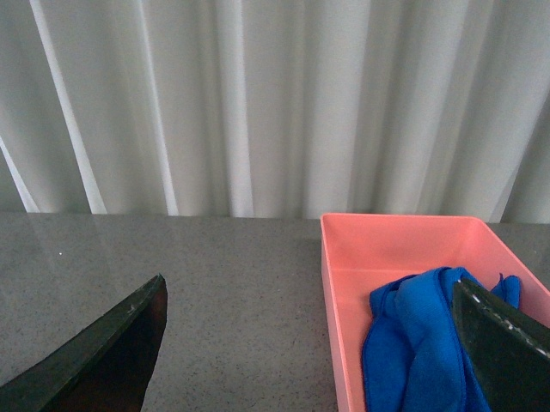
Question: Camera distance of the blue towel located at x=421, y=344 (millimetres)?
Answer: 385 millimetres.

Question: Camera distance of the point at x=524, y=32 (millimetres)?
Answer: 532 millimetres.

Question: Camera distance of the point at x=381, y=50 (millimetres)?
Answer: 582 millimetres.

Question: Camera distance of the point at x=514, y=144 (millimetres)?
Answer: 610 millimetres.

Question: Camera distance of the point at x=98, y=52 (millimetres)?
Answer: 581 millimetres.

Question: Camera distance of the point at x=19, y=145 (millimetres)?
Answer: 664 millimetres.

